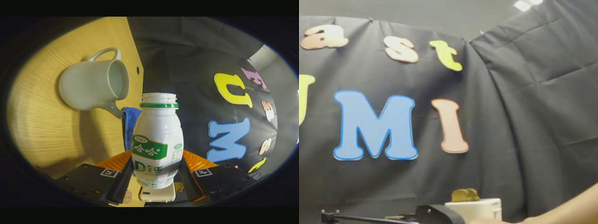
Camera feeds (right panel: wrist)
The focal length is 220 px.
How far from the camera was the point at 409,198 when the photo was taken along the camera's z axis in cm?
80.0

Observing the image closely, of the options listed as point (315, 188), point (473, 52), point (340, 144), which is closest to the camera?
point (315, 188)

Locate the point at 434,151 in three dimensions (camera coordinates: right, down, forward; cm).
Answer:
(-6.2, 19.6, 96.2)

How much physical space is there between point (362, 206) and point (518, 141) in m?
0.852

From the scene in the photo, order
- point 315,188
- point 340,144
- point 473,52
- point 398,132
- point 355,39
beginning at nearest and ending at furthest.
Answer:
point 315,188
point 340,144
point 398,132
point 355,39
point 473,52

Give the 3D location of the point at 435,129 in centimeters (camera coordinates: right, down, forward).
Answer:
(-6.3, 8.9, 102.0)

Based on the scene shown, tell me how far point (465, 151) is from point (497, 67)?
69.2 centimetres

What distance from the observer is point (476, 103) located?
1.252 metres

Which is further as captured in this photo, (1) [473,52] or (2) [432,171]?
(1) [473,52]

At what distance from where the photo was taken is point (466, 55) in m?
1.483

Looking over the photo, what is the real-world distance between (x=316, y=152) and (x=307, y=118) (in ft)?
0.529

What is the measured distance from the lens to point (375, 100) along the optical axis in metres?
0.921

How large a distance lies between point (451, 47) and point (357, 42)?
0.632m

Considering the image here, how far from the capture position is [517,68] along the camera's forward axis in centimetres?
128.3

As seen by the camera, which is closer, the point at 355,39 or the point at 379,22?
the point at 355,39

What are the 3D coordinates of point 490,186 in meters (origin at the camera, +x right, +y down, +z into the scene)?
(0.234, 0.392, 1.029)

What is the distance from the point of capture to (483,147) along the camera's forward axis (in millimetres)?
1114

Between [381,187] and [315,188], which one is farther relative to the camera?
[381,187]

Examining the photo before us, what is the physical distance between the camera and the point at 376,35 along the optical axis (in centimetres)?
115.3

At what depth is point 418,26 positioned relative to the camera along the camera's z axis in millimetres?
1493

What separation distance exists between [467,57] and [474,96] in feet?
1.257

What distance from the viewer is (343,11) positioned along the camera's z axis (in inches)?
49.41

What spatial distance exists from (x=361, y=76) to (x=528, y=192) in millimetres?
1029
